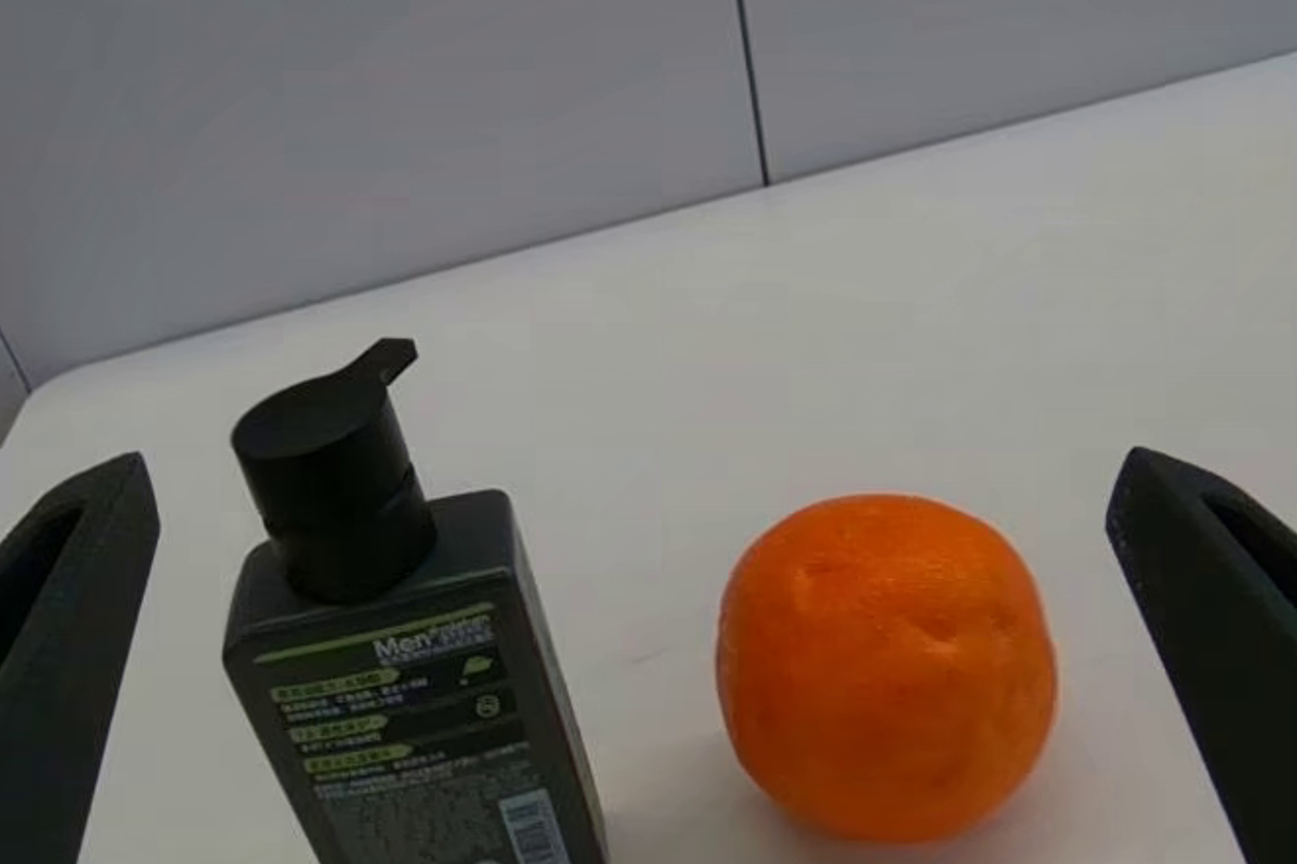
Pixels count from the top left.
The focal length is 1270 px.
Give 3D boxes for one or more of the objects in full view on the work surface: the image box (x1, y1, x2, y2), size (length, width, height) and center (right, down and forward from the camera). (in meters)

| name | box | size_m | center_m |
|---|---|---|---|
| orange fruit | [716, 494, 1057, 842] | [0.070, 0.049, 0.075] | [0.053, 0.063, 0.286] |

